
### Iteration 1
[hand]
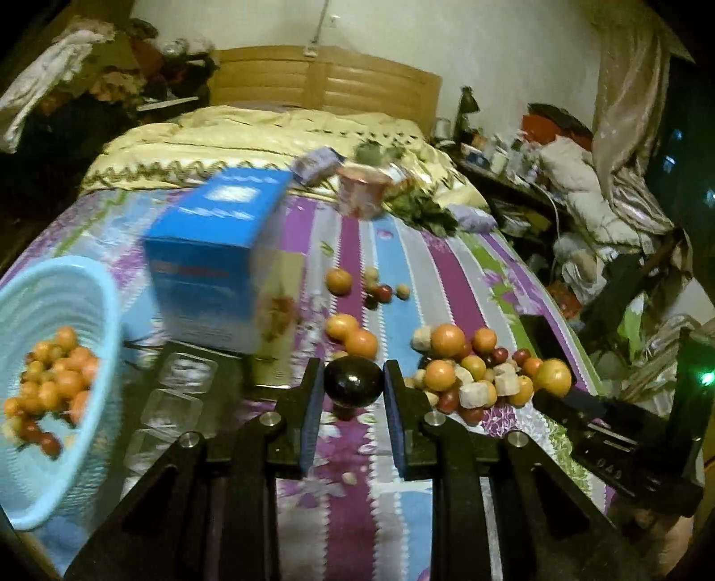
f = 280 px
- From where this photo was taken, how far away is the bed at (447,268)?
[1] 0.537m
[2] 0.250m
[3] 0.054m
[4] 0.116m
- 1
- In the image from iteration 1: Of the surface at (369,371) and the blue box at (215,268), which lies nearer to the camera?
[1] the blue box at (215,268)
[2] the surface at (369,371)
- 2
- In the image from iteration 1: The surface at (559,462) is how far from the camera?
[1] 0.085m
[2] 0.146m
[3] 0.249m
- 3

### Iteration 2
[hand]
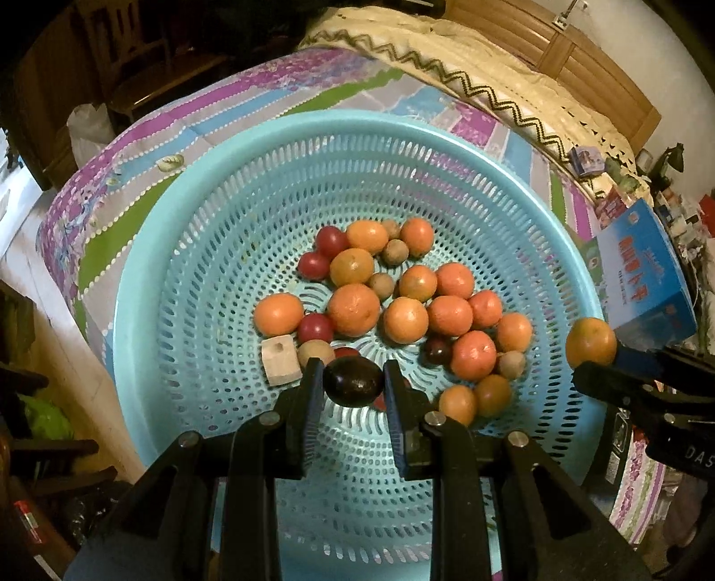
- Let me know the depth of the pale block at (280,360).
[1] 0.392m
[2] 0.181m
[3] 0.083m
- 2
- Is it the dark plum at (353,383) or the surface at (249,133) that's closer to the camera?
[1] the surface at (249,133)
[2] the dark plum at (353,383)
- 2
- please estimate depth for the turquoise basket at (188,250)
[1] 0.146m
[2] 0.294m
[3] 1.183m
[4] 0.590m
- 1

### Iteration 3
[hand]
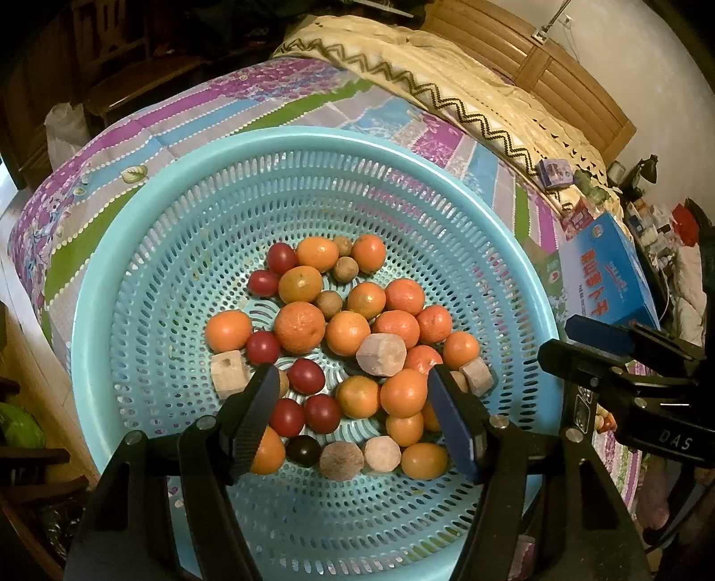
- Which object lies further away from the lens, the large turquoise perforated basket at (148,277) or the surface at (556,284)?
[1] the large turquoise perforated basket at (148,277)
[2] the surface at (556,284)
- 2
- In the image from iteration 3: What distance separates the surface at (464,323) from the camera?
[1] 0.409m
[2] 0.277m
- 2
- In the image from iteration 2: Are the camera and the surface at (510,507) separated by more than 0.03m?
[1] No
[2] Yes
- 2
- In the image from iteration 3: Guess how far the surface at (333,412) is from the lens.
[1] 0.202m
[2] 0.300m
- 1
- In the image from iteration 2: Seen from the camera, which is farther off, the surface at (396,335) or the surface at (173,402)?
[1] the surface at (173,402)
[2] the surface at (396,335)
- 2
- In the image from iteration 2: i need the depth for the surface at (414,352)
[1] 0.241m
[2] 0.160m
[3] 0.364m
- 1
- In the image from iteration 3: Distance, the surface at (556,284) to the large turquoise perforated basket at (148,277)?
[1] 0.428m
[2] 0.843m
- 1
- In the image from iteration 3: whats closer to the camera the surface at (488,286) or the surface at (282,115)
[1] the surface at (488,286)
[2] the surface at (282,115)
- 1
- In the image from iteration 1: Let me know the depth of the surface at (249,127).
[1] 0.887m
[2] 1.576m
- 1
